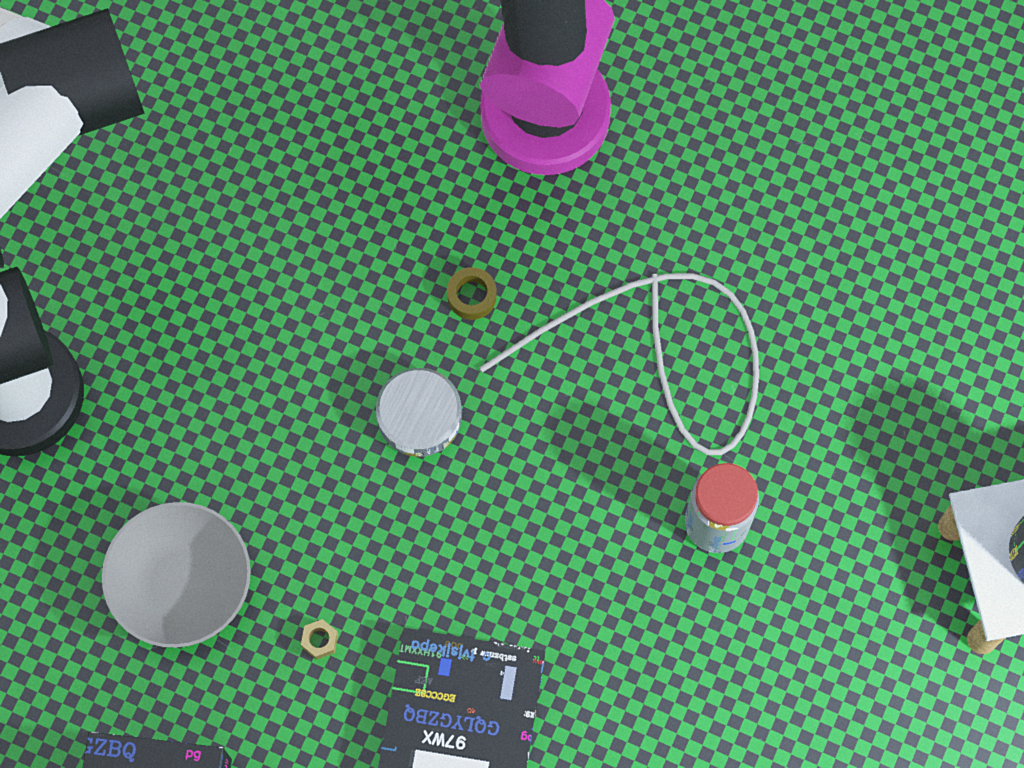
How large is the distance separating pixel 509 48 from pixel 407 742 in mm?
674

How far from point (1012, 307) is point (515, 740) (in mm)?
678

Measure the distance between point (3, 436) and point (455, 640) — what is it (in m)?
0.492

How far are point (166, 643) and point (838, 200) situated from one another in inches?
32.37

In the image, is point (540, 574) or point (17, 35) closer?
point (17, 35)

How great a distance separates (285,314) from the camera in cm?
241.8

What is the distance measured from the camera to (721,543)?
2.300 metres

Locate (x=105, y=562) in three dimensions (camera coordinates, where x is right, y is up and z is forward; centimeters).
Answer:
(-39.5, -17.3, 230.1)

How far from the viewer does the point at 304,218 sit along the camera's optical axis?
8.036 feet

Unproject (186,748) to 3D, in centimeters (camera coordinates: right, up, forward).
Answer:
(-30.4, -34.0, 220.9)

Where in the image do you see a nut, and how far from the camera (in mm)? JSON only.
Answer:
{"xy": [311, 631], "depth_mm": 2304}

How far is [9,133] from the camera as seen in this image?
6.763 feet

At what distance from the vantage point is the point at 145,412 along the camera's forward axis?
238.6 centimetres

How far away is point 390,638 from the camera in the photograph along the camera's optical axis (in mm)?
2317

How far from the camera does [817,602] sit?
232.9 centimetres

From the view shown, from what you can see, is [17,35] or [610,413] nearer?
[17,35]

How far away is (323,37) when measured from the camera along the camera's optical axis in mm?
2511
